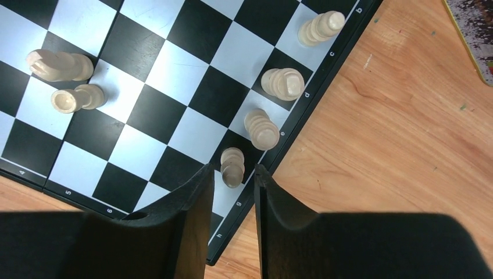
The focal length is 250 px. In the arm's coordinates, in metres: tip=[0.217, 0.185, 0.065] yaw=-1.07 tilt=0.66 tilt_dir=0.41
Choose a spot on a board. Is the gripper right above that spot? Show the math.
Board: at (182, 53)
Spot straight below the gripper: (234, 170)
Error right in the picture ≈ -0.032 m
Error up in the picture ≈ 0.070 m
Picture right, in the arm's axes = (cos(yaw), sin(yaw)) = (cos(-1.07), sin(-1.07)) = (0.480, -0.877)
Picture up, in the arm's axes = (-sin(yaw), cos(yaw)) = (0.877, 0.480)
Move = error right · picture right + error up · picture up = -0.032 · (0.480, -0.877) + 0.070 · (0.877, 0.480) = (0.046, 0.062) m
Goal = tip + move = (0.217, 0.185) + (0.046, 0.062) = (0.263, 0.247) m
Length of the move = √(0.046² + 0.062²) = 0.077 m
Lined up (within 0.02 m)? 0.077 ≥ 0.02, so no
